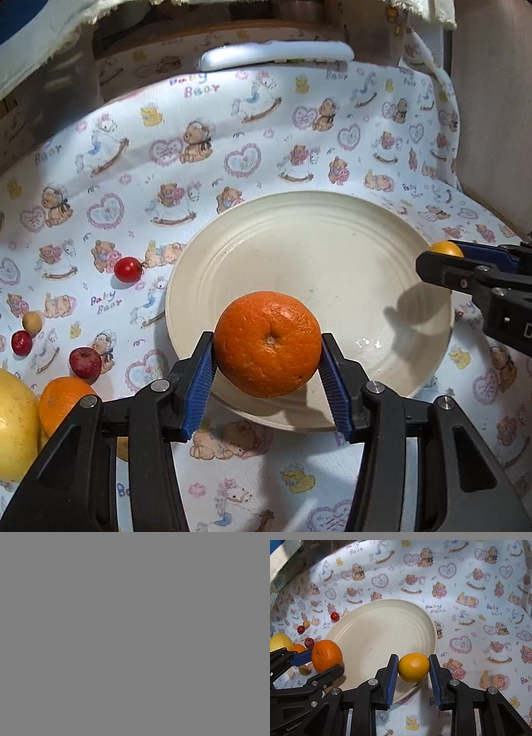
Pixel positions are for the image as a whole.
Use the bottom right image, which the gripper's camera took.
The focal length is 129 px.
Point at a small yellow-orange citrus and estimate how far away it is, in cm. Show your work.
Pixel: (413, 667)
Endpoints: (413, 652), (413, 683)
Apparent span = 683 - 652 = 31 px
Real span: about 2.7 cm
Depth = focal length * real span / apparent span = 129 * 2.7 / 31 = 11.2 cm
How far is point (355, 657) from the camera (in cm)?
18.4
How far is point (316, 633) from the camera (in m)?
0.262
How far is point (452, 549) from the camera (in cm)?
19.0
